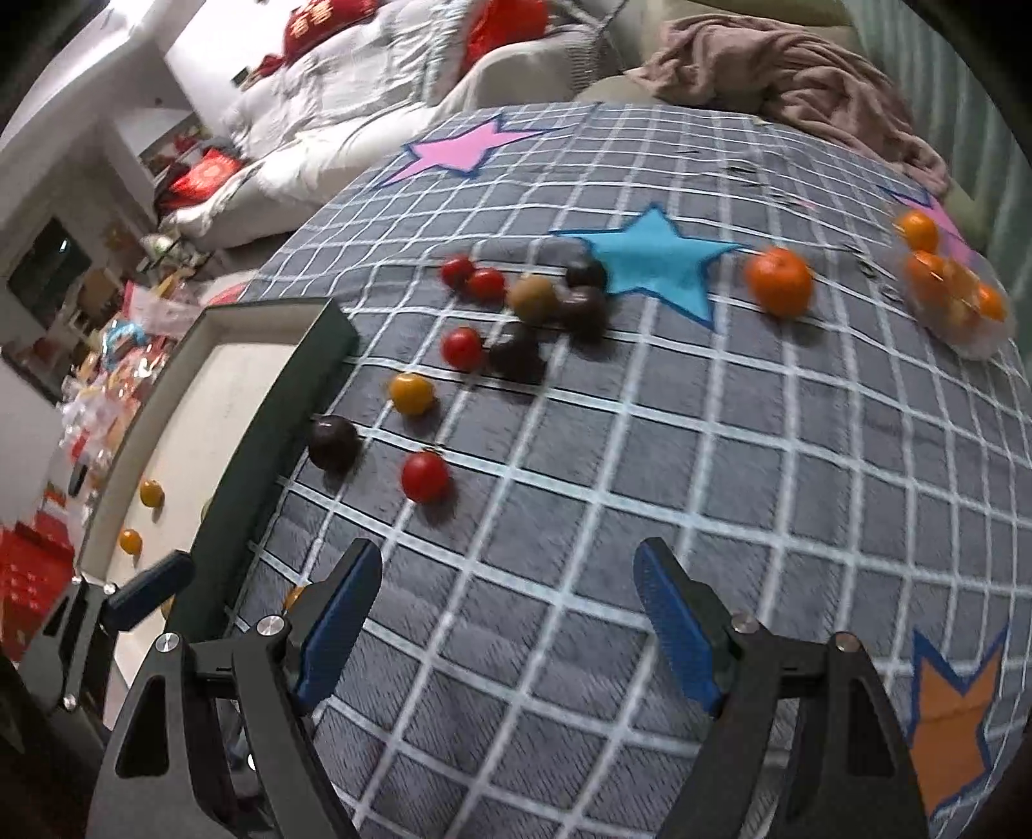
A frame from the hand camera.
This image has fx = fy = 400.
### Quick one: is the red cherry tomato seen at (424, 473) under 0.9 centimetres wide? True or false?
false

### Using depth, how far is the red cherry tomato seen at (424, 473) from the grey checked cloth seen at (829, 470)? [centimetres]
about 17.8 centimetres

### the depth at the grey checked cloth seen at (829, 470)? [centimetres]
about 13.0 centimetres

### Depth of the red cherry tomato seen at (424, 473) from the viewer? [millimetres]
about 163 millimetres

